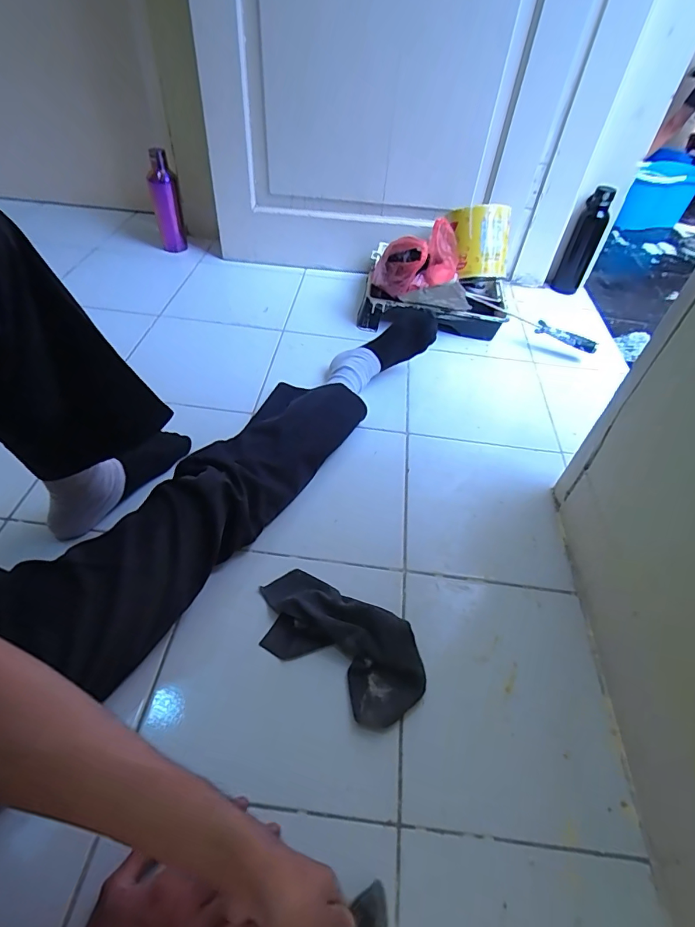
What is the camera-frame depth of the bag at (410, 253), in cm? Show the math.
Edge pixels: (372, 276), (457, 249)
Physical size parallel to the image plane ~ 19.9 cm
Size in pixels = sqrt((457 - 372)**2 + (276 - 249)**2) = 89 px
Focal length ~ 460 px
Depth = focal length * physical size / size in pixels = 460 * 19.9 / 89 = 102.9 cm
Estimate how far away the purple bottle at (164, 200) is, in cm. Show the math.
Edge pixels: (152, 147), (177, 253)
Physical size parallel to the image plane ~ 29.3 cm
Size in pixels = sqrt((177 - 152)**2 + (253 - 147)**2) = 109 px
Depth = focal length * physical size / size in pixels = 460 * 29.3 / 109 = 123.7 cm
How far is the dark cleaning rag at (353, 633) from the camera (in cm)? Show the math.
Edge pixels: (262, 586), (413, 707)
Physical size parallel to the image plane ~ 24.7 cm
Size in pixels = sqrt((413 - 262)**2 + (707 - 586)**2) = 193 px
Depth = focal length * physical size / size in pixels = 460 * 24.7 / 193 = 58.9 cm
